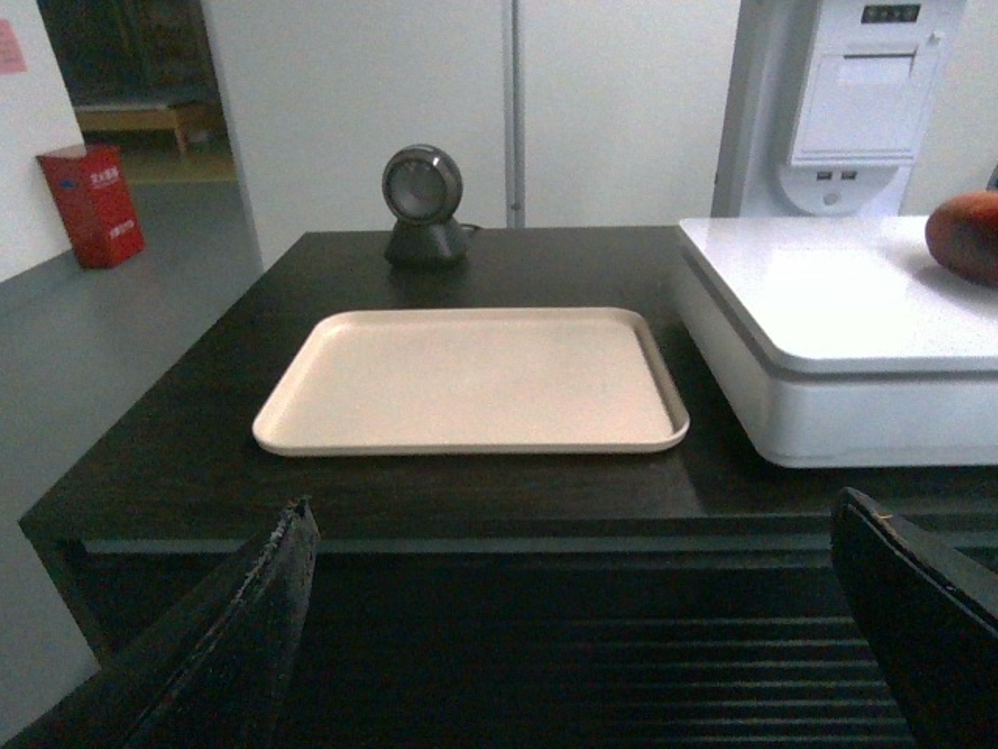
fingertip advance needed to reach the beige tray: 36.5 centimeters.
left or right from the gripper to the beige tray: Left.
